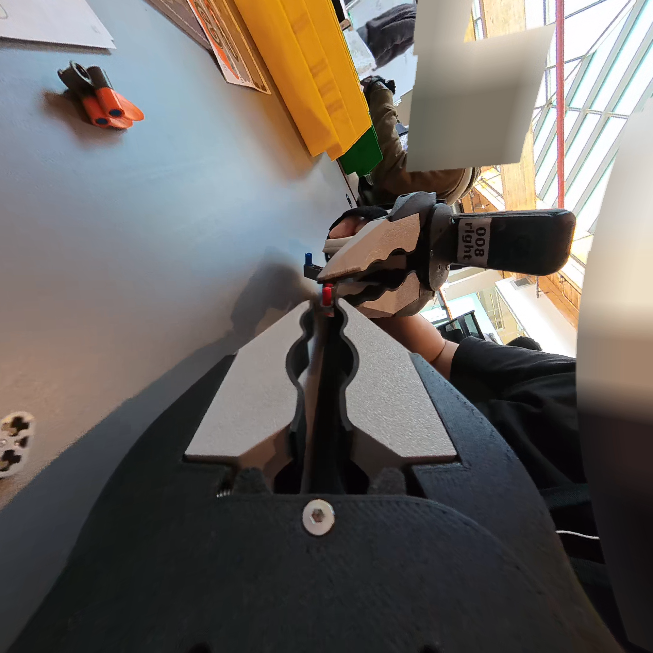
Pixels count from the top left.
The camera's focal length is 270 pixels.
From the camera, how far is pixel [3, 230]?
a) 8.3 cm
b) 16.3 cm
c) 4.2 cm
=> a
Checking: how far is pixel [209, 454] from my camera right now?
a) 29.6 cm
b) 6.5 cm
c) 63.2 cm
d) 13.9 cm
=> b
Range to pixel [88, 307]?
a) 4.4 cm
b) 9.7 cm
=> b
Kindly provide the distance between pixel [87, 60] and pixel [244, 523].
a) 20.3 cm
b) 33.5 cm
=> a
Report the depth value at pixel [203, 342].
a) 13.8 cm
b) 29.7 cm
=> a
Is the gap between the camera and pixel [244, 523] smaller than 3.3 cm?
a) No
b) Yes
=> a
